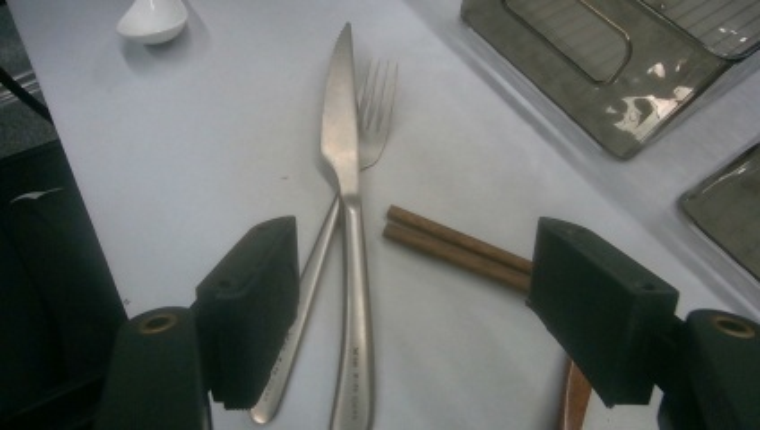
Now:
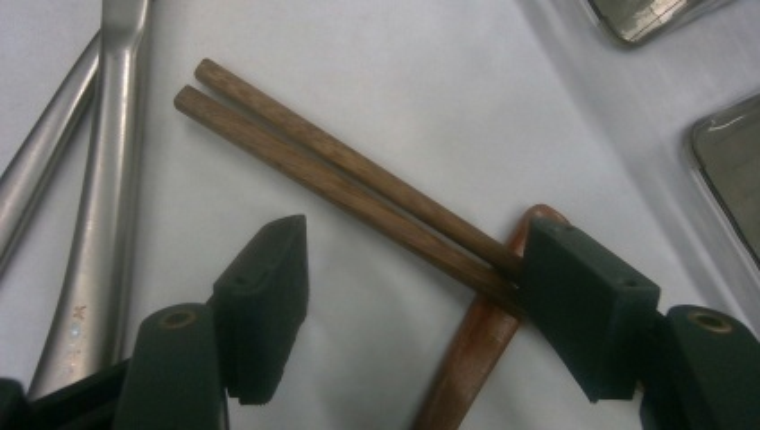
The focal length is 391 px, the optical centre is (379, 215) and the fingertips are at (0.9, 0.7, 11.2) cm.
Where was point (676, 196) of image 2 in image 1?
[685, 241]
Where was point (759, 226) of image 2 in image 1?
[745, 251]
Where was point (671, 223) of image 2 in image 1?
[687, 258]
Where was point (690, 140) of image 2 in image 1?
[682, 206]
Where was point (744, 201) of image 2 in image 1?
[730, 238]
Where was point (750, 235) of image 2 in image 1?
[743, 260]
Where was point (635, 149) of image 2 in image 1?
[648, 217]
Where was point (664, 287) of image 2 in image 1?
[681, 290]
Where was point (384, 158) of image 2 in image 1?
[502, 244]
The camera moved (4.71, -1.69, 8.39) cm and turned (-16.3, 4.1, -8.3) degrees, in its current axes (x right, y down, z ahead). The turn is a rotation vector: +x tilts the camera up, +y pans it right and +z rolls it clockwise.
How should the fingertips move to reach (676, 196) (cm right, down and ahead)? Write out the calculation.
Same point in image 1: (685, 241)
Lens distortion: small
Corrected for the turn = (685, 241) rotated by (16.3, -4.1, 8.3) degrees = (645, 171)
Shift in x = 645 - 676 = -31 px
Pixels from centre = 645 - 379 = 266 px
Depth = (focal length · move right - pixels from centre · move ahead) / shift = (391 · 4.71 - 266 · 8.39) / (-31) = (1841.61 - 2231.74) / (-31) = -390.13 / (-31) = 12.6 cm
Right of the camera = (x - centre x) · depth / focal length = (676 - 379) · 12.6 / 391 = 9.6 cm
Down from the camera = (y - centre y) · depth / focal length = (196 - 215) · 12.6 / 391 = -0.6 cm
Offset = (right, down, depth) - fingertips = (9.6, -0.6, 12.6) - (0.9, 0.7, 11.2) = (8.7, -1.3, 1.4) cm
Between the fingers? no
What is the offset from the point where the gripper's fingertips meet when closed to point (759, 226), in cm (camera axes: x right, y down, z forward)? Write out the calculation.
Same point in image 1: (745, 251)
Lens distortion: small
Corrected for the turn = (745, 251) rotated by (16.3, -4.1, 8.3) degrees = (694, 188)
Shift in x = 694 - 759 = -65 px
Pixels from centre = 694 - 379 = 315 px
Depth = (focal length · move right - pixels from centre · move ahead) / shift = (391 · 4.71 - 315 · 8.39) / (-65) = (1841.61 - 2642.85) / (-65) = -801.24 / (-65) = 12.3 cm
Right of the camera = (x - centre x) · depth / focal length = (759 - 379) · 12.3 / 391 = 12.0 cm
Down from the camera = (y - centre y) · depth / focal length = (226 - 215) · 12.3 / 391 = 0.3 cm
Offset = (right, down, depth) - fingertips = (12.0, 0.3, 12.3) - (0.9, 0.7, 11.2) = (11.1, -0.4, 1.1) cm
Between the fingers? no
